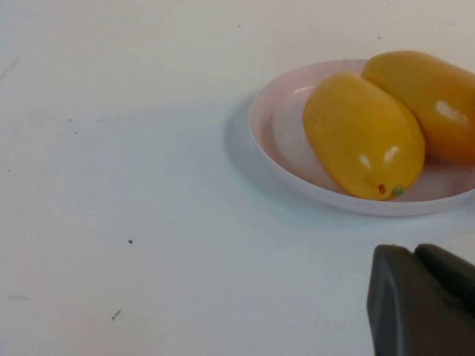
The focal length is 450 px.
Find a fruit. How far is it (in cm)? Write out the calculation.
Position in the image: (365, 137)
Opposite edges: (328, 172), (399, 101)
Size in pixels = sqrt((399 - 328)^2 + (172 - 101)^2) = 100 px
Real size: about 6.1 cm
Depth = focal length * real size / size in pixels = 450 * 6.1 / 100 = 27.4 cm
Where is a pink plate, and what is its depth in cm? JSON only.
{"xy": [444, 185], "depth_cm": 29.3}
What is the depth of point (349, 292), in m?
0.25
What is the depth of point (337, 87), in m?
0.30
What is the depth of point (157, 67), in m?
0.43
